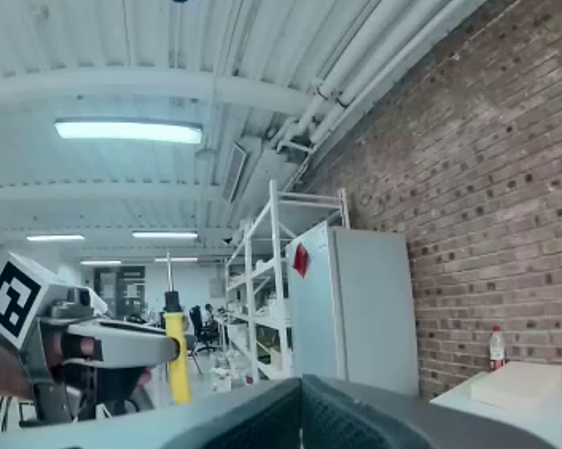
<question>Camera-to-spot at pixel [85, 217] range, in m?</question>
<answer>3.84</answer>
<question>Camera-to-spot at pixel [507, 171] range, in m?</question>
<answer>0.91</answer>
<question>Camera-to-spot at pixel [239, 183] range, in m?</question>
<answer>3.47</answer>
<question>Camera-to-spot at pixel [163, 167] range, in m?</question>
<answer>3.14</answer>
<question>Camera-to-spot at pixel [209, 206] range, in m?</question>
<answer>3.93</answer>
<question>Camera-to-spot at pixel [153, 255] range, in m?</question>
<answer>4.35</answer>
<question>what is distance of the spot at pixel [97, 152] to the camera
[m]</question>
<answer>2.66</answer>
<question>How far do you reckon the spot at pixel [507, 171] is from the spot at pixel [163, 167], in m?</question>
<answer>3.59</answer>
